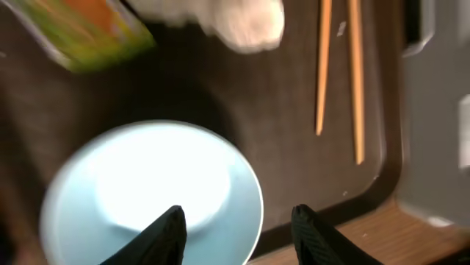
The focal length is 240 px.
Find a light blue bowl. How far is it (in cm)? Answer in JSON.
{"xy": [147, 183], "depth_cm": 17.6}
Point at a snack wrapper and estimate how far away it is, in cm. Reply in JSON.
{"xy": [84, 29], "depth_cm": 14.4}
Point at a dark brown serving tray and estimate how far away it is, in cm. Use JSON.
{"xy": [286, 110], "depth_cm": 19.6}
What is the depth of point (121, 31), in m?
0.148
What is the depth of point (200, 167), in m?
0.181
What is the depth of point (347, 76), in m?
0.203
